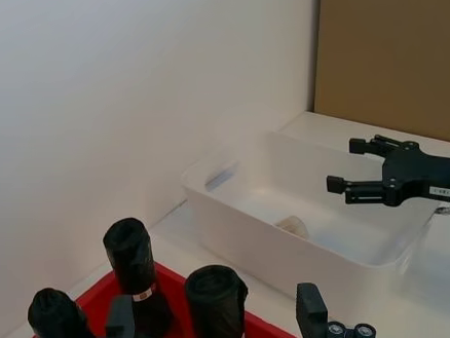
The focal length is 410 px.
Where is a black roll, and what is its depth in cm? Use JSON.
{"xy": [215, 291], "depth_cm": 32.9}
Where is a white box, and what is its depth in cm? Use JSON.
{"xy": [261, 181], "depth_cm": 68.9}
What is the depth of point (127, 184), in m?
0.593
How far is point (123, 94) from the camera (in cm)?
53.7
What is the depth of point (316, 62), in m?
0.920
